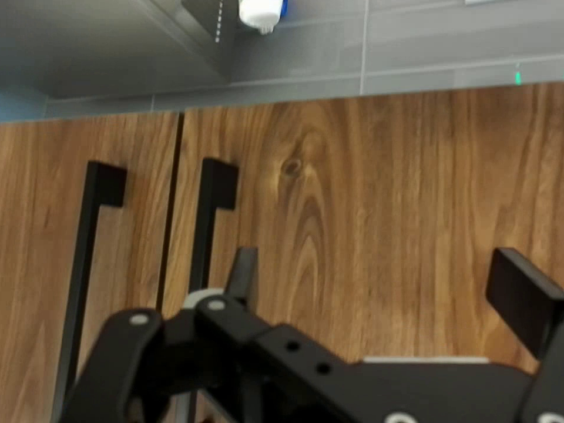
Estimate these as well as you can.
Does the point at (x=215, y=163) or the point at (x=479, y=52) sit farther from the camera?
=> the point at (x=479, y=52)
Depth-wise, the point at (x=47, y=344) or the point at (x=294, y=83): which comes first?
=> the point at (x=47, y=344)
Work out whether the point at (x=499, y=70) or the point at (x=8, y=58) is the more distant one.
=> the point at (x=8, y=58)
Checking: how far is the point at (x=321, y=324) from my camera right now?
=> approximately 284 mm
